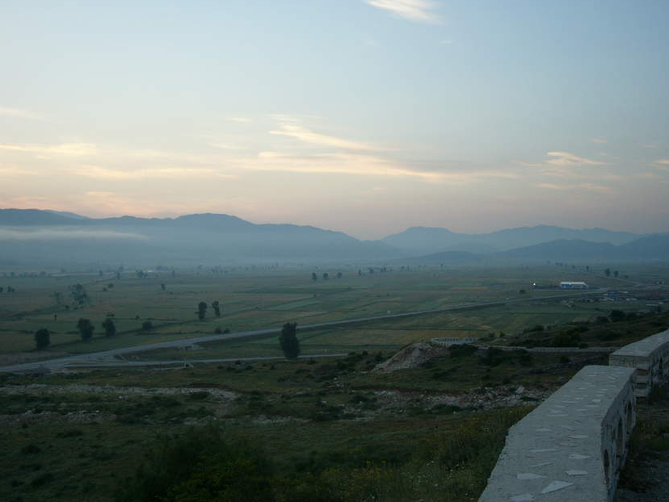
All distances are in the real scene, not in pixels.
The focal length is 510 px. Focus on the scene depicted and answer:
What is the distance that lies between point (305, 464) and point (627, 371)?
9.01 m

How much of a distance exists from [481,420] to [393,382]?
46.8 ft

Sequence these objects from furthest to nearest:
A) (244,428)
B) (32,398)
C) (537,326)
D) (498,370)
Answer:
1. (537,326)
2. (32,398)
3. (498,370)
4. (244,428)

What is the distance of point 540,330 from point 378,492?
3859 centimetres

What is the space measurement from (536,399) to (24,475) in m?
19.1

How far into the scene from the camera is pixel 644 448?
10.8 metres

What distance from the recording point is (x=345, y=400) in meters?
25.8

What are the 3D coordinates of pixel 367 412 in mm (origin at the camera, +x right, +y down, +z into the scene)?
(1477, 7345, 23059)

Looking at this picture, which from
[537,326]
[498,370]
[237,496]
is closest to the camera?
[237,496]

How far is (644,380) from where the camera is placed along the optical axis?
15.5 metres

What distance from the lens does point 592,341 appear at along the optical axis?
32.4 meters

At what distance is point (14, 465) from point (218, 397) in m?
13.1

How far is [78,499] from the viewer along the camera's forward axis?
1553 centimetres

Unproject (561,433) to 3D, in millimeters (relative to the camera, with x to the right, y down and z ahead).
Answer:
(3635, 2949, 8214)

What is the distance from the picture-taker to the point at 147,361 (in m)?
63.7

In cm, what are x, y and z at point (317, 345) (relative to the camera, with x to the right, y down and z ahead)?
(-240, 1373, 7297)

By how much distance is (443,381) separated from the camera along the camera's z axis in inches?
1102

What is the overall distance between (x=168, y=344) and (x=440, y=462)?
72.2 m

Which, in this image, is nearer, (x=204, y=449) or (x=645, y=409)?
(x=204, y=449)

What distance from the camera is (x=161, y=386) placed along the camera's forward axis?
124 ft

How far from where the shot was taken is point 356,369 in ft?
130

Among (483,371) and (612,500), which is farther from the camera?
(483,371)
